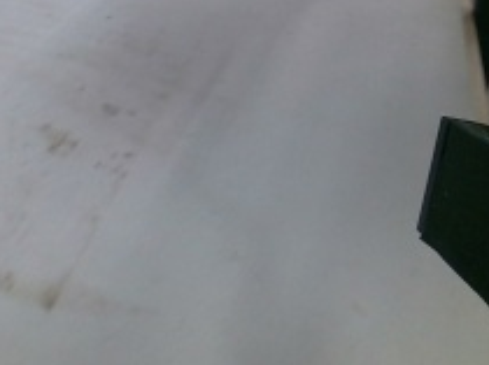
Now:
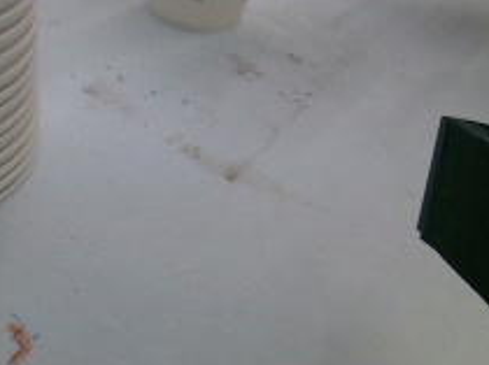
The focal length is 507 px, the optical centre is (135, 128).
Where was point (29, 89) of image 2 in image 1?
out of view
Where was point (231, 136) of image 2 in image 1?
[47, 243]
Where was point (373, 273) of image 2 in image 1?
out of view
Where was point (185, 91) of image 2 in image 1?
out of view
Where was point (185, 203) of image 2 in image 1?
out of view
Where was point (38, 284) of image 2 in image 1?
out of view
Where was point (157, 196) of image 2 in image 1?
out of view
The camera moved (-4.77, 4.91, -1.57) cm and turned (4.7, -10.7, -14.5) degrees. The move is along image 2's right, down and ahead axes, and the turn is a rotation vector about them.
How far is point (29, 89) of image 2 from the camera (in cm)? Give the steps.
Match in image 1: out of view, so can't triangulate
Estimated depth ~ 15.5 cm
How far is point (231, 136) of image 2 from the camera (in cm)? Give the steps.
Match in image 1: (47, 243)
Lens distortion: small
Without the rotation = (47, 243) rotated by (-4.7, 10.7, 14.5) degrees = (110, 270)
Parallax in y = 270 - 136 = 134 px
Pixels from centre = 270 - 128 = 142 px
Depth = (focal length * move down - pixels from centre * move ahead) / parallax = (507 * 4.91 - 142 * (-1.57)) / 134 = (2489.37 - (-222.94)) / 134 = 2712.31 / 134 = 20.2 cm
